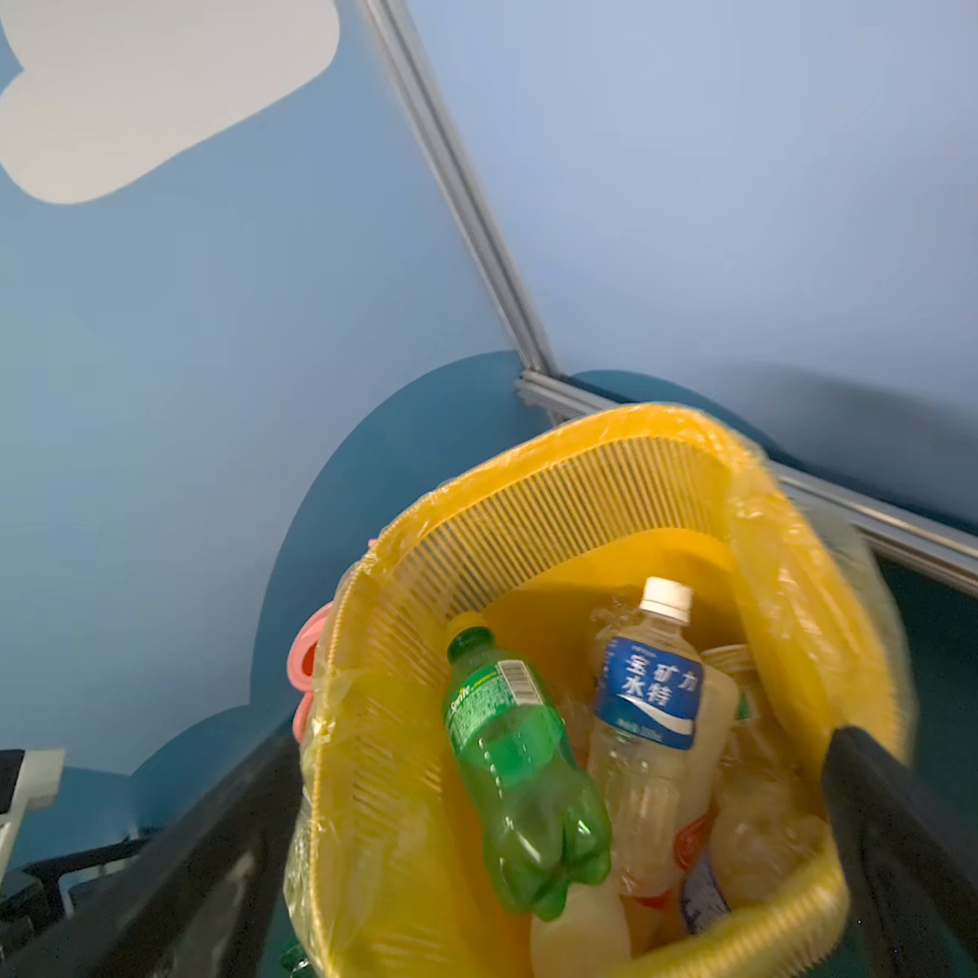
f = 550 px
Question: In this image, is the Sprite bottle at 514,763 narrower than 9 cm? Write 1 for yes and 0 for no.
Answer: 1

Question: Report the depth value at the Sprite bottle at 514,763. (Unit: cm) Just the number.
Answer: 27.5

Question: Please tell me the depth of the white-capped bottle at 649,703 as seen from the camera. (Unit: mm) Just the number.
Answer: 328

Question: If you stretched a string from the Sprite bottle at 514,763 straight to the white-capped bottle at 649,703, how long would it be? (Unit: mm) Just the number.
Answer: 94

